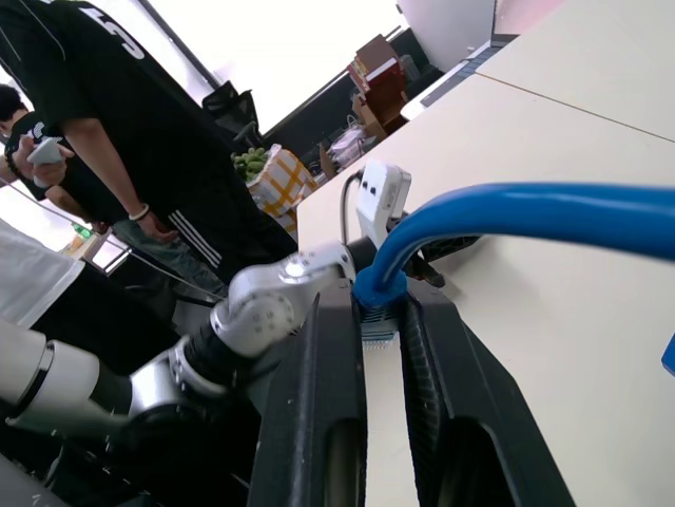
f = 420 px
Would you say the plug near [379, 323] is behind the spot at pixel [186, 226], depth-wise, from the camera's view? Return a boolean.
false
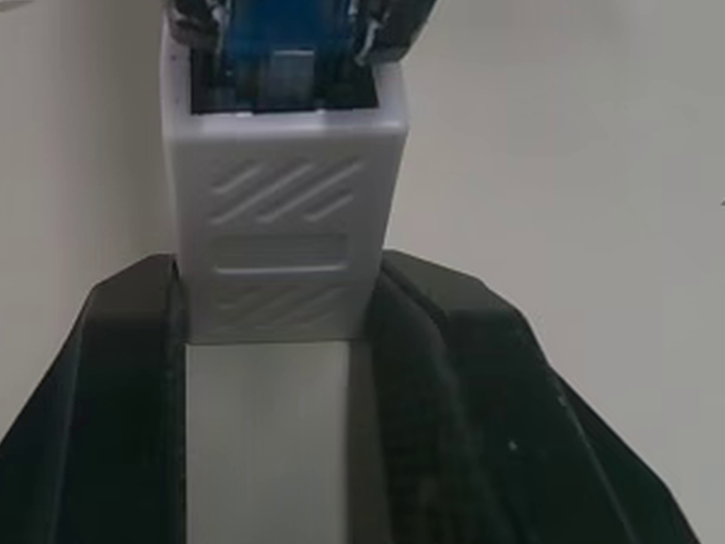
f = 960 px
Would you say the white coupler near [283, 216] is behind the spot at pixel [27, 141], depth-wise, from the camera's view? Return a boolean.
false
